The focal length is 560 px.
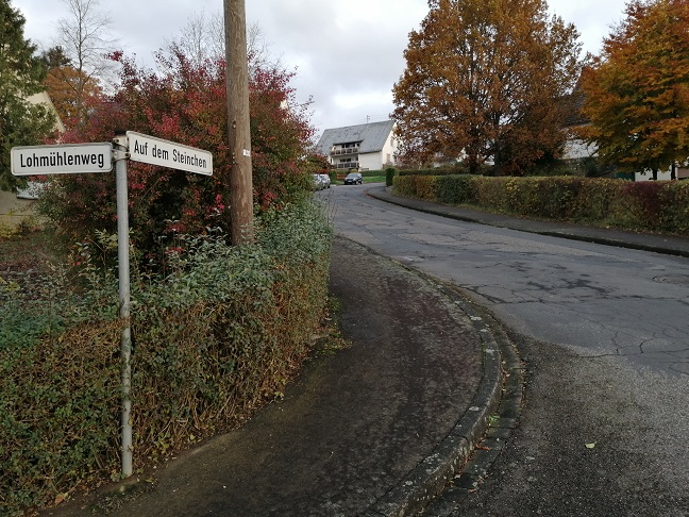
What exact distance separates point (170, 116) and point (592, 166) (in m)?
29.1

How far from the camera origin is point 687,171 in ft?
96.5

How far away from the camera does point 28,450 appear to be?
3.03 m

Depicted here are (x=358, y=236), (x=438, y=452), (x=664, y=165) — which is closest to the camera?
(x=438, y=452)

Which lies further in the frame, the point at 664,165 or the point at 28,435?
the point at 664,165

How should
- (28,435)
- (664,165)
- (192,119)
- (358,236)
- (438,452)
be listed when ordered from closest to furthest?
(28,435) → (438,452) → (192,119) → (358,236) → (664,165)

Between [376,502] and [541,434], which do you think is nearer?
[376,502]

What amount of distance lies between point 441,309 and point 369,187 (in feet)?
130

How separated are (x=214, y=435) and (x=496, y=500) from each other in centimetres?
200

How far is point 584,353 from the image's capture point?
5.92 meters

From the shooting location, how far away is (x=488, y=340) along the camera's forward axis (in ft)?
20.3

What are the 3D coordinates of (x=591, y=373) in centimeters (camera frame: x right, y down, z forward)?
(238, 111, 536)

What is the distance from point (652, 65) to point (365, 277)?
1654 cm

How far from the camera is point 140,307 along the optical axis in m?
3.47

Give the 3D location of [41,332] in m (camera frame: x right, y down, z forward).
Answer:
(-1.65, 0.40, 3.04)

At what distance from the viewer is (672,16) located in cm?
2002

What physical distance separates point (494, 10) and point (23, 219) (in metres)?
21.5

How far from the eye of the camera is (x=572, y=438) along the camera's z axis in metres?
4.15

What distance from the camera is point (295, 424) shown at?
4.25 meters

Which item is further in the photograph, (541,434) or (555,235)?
(555,235)

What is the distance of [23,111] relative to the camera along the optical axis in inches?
632

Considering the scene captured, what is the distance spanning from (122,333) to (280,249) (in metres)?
2.07

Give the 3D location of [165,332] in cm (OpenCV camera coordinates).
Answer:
(-113, 46, 350)
